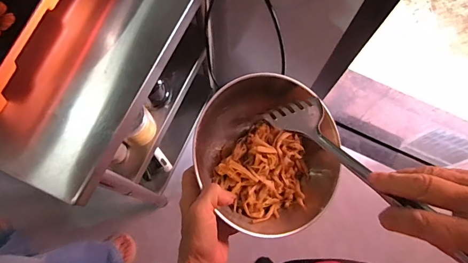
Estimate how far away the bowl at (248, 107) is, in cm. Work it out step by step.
Edges: (266, 72), (266, 238)
Real size: about 20.2 cm
Apparent size = 238 - 72 = 166 px
Focal length: about 360 px
Depth = focal length * real size / apparent size = 360 * 20.2 / 166 = 43.8 cm
